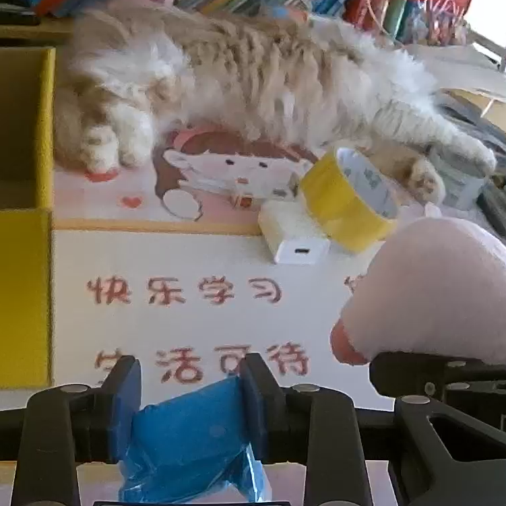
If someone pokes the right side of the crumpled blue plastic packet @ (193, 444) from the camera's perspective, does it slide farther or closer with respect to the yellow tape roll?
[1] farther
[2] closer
1

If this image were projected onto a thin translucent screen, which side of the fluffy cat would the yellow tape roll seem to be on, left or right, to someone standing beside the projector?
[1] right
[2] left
1

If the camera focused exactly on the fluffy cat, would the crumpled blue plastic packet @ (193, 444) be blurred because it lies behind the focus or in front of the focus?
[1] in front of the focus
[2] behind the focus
1

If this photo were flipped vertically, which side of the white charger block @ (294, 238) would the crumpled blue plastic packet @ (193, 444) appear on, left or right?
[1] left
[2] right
1

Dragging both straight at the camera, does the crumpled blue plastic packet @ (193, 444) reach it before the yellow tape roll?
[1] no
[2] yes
2

